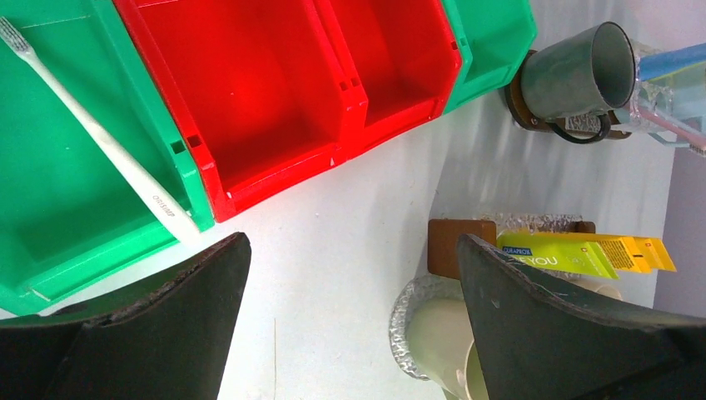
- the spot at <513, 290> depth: 9.7 centimeters
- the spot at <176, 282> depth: 9.4 centimeters
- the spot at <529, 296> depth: 8.7 centimeters
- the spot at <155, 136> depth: 22.3 centimeters
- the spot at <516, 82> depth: 42.9 centimeters
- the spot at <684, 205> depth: 71.6 centimeters
